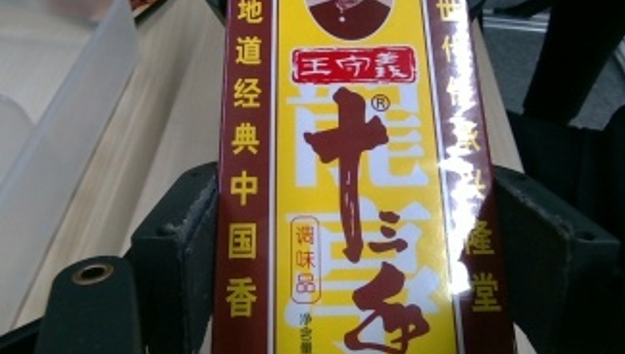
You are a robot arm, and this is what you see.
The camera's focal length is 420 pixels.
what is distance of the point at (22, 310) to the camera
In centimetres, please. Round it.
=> 17
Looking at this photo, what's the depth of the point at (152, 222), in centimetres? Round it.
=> 7
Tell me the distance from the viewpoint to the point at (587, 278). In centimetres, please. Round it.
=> 6
